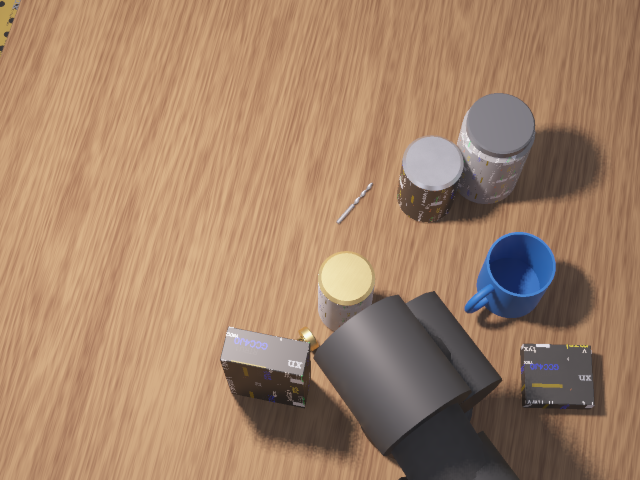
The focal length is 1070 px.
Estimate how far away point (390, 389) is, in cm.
97.2
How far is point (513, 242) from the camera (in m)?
1.313
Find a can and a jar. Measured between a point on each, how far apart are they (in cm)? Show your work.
Can: at (429, 178), depth ≈ 128.8 cm
Jar: at (494, 147), depth ≈ 125.8 cm
Gap in the image plane ≈ 8.1 cm
Depth gap = 128.8 − 125.8 = 3.0 cm
Straight-line distance = √(gap in the image plane² + depth gap²) = √(8.1² + 3.0²) = 8.6 cm
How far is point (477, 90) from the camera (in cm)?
145.5
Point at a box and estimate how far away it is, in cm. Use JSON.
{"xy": [267, 367], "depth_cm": 115.0}
